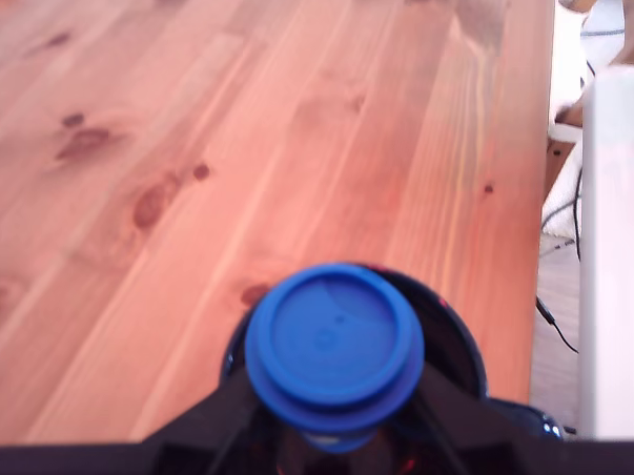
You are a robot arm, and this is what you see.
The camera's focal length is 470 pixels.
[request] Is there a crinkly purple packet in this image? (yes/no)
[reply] No
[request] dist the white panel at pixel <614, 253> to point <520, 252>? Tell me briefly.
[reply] Close to 50 millimetres.
